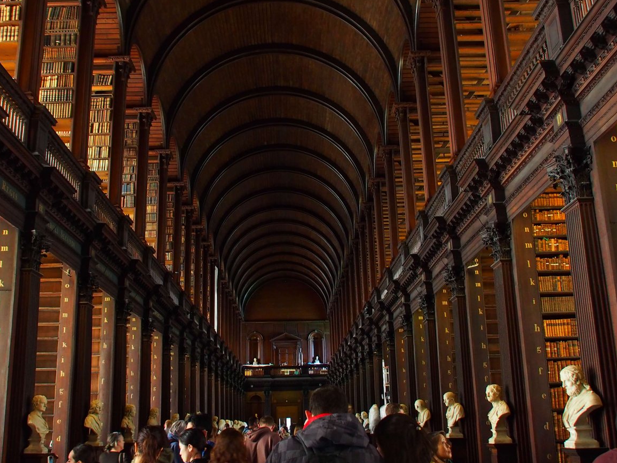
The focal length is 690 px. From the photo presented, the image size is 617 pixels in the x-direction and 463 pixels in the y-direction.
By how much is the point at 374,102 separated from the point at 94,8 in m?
9.51

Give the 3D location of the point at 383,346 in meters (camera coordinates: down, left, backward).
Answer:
(3.37, -2.20, -20.24)

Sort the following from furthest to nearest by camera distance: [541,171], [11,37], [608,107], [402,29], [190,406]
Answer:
1. [190,406]
2. [402,29]
3. [11,37]
4. [541,171]
5. [608,107]

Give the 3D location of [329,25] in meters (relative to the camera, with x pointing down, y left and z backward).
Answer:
(-5.54, -0.57, -18.60)

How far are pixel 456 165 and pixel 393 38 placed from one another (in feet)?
20.4

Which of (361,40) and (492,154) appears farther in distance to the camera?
(361,40)

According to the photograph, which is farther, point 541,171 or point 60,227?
point 60,227

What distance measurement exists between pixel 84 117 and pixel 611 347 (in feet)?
28.0

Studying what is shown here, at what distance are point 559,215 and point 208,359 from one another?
18702 millimetres

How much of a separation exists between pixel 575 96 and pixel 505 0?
17.6ft

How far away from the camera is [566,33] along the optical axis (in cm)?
697

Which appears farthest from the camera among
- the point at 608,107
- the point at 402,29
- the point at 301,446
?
the point at 402,29

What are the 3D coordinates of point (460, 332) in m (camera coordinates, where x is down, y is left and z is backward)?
(1.62, -2.43, -11.10)

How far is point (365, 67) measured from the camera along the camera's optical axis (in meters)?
19.1

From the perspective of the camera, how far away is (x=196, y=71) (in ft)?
64.5

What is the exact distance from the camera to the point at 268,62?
70.1 feet

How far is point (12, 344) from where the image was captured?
8342 millimetres

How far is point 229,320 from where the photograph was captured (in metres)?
37.4

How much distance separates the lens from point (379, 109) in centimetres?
1936

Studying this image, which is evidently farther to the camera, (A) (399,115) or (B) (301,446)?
(A) (399,115)

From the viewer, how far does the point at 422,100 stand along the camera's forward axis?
13962 mm

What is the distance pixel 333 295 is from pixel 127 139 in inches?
1007

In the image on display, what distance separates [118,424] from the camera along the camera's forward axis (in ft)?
40.4
